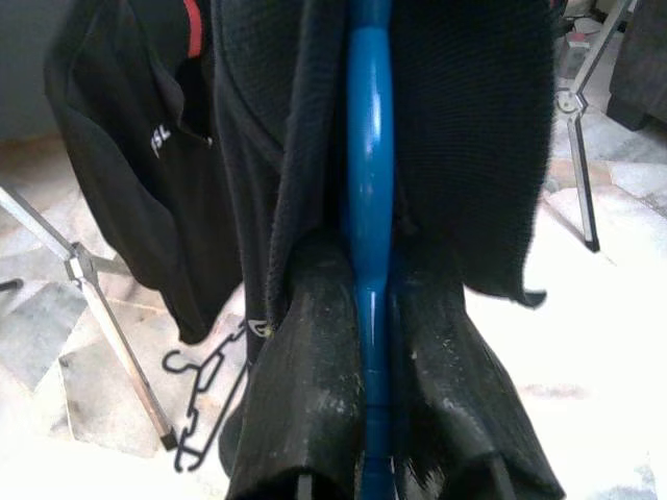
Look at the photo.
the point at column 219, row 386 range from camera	31.6 inches
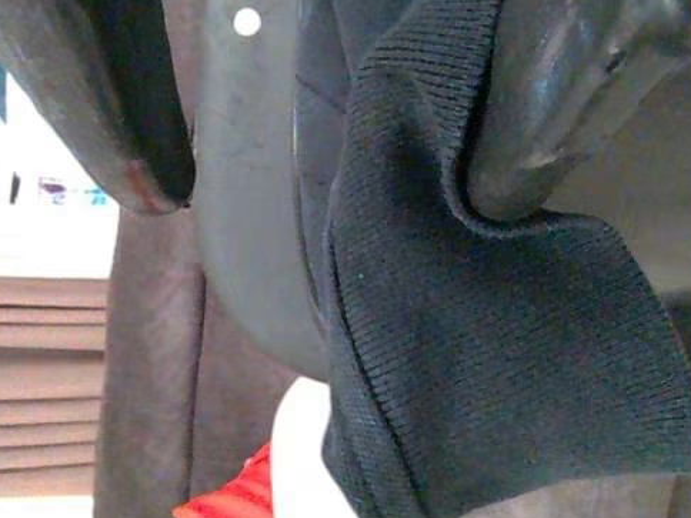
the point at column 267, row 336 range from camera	17.3 inches
